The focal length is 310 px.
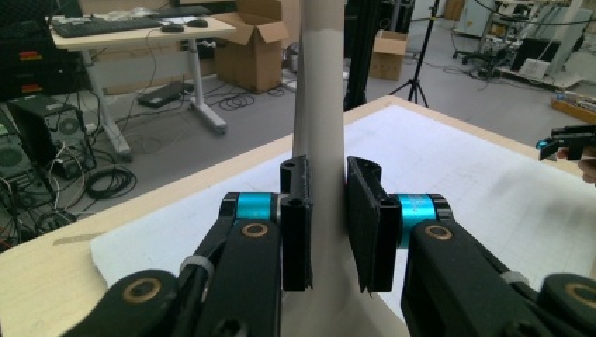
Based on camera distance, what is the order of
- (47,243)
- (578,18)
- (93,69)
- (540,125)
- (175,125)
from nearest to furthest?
1. (47,243)
2. (93,69)
3. (175,125)
4. (540,125)
5. (578,18)

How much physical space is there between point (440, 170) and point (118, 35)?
145.2 centimetres

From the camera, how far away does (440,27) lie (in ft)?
16.13

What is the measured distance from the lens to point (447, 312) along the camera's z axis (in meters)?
0.05

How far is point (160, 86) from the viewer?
2406mm

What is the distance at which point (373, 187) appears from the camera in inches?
3.47

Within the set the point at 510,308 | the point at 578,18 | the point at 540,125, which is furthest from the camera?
the point at 578,18

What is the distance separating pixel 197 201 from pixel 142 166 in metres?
1.28

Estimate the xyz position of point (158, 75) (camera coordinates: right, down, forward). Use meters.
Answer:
(-0.873, -0.582, 1.891)

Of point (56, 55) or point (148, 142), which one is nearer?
point (148, 142)

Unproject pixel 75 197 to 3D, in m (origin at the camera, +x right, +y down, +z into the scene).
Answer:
(-1.025, 0.132, 1.391)

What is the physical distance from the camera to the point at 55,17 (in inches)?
59.27

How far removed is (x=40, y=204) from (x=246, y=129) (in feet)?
3.65

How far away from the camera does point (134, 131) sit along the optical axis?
1887 millimetres

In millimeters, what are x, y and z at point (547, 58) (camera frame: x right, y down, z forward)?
(2523, -1118, 3064)

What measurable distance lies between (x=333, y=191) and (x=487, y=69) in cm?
390.8

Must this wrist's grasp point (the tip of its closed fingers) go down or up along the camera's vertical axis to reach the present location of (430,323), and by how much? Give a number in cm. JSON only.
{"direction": "down", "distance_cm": 2.6}

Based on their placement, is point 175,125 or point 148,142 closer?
point 148,142

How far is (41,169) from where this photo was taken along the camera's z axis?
1346 mm

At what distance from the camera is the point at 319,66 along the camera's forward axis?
0.10m

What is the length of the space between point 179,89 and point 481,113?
242.2cm

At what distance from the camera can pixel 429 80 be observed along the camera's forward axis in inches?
119.68

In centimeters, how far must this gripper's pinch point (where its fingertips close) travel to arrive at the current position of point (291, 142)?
56.9

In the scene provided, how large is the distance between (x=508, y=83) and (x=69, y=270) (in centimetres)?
382.9

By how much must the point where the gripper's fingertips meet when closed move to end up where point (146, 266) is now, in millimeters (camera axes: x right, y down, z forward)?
(-207, 120, 283)

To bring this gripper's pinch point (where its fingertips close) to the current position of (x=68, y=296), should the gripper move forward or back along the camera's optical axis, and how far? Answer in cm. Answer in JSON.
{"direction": "forward", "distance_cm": 25.2}

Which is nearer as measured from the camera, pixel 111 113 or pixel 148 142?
pixel 148 142
